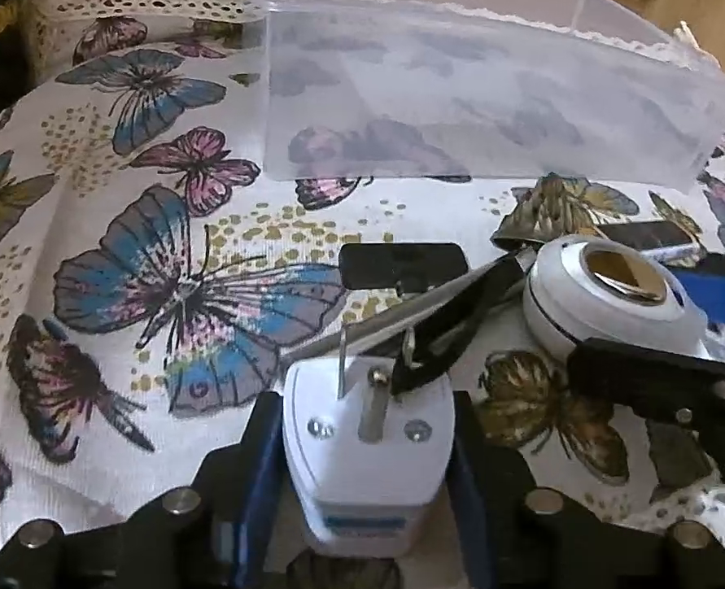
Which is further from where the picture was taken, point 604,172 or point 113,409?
point 604,172

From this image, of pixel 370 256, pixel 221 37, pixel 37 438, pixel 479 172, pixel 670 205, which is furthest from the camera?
pixel 221 37

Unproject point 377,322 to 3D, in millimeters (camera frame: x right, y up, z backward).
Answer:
(4, -6, -115)

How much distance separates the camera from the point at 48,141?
0.190 meters

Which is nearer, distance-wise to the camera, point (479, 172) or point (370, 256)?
point (370, 256)

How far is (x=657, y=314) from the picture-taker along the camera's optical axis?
5.05 inches

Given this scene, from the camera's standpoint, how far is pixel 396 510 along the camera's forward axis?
3.52 inches

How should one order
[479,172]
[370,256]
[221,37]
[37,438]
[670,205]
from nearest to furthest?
[37,438] < [370,256] < [479,172] < [670,205] < [221,37]

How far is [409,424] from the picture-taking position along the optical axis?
0.100 m

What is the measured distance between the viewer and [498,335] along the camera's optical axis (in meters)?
0.157

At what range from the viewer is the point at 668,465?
5.11 inches

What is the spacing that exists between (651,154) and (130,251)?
0.253 meters

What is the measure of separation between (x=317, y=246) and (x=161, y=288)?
0.055 m

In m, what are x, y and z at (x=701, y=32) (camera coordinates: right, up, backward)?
(0.354, 0.270, -0.379)

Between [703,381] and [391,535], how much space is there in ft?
0.274

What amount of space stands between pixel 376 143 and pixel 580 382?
0.116 meters

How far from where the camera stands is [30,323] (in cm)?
12.1

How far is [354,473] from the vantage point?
0.092m

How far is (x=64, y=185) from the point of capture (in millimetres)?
171

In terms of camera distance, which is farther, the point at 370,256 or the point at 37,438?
the point at 370,256

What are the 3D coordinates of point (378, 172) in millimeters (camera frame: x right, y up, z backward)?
(7, 50, -201)

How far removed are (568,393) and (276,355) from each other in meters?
0.089

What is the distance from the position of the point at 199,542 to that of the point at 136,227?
121 millimetres
